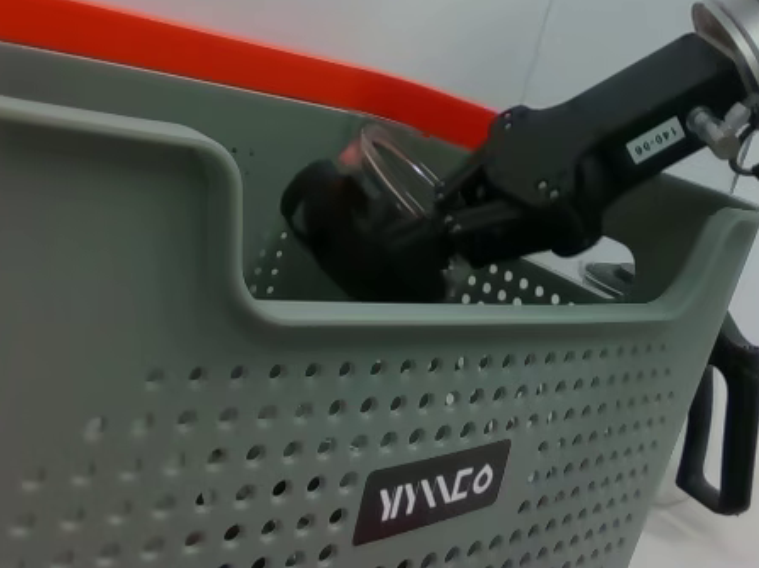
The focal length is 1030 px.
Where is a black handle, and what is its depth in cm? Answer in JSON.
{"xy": [737, 358], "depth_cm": 54.6}
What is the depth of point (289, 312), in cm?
22.8
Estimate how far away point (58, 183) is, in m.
0.19
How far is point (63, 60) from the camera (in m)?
0.43
